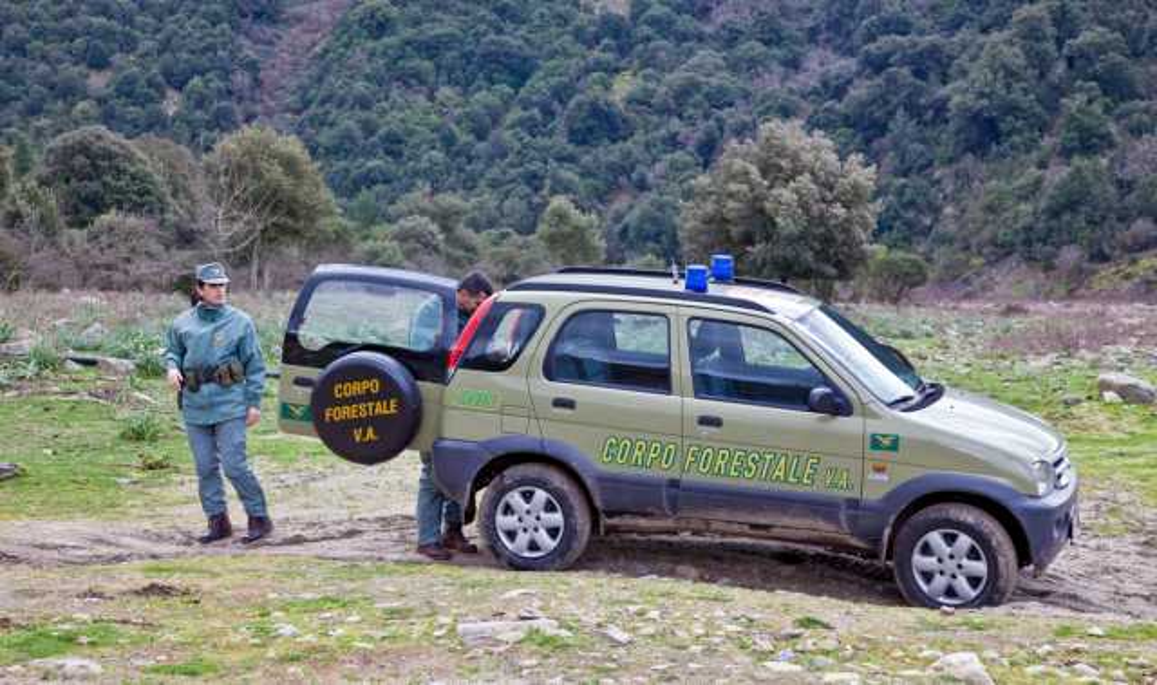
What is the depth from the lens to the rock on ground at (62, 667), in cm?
595.3
